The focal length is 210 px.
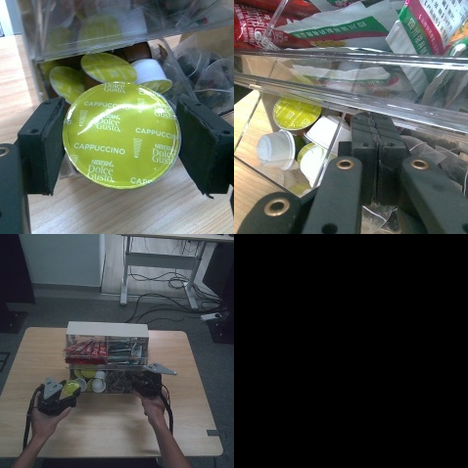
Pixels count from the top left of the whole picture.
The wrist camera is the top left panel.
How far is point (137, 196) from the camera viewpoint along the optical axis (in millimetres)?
218

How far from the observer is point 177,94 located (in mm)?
238

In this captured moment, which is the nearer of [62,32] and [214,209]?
[62,32]

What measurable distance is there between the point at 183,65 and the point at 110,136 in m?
0.21

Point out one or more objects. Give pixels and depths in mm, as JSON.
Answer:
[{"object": "yellow-green Cappuccino coffee capsule", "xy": [122, 139], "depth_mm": 88}]

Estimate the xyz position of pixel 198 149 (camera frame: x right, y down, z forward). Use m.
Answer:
(0.031, 0.013, 0.083)

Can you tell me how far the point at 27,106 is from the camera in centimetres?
29.4

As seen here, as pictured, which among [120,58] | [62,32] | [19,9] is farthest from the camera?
[120,58]

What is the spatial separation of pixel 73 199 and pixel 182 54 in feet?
0.71

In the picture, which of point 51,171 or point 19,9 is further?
point 19,9

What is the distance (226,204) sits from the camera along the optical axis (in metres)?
0.22

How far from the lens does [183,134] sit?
95mm

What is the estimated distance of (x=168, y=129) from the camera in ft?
0.30

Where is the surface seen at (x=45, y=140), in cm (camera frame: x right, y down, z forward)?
(-2.5, 0.8, 7.1)

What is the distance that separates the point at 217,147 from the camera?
7.2cm

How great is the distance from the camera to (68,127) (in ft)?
0.30

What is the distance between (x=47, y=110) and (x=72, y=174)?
0.511 ft

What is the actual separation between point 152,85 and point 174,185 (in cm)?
11.1
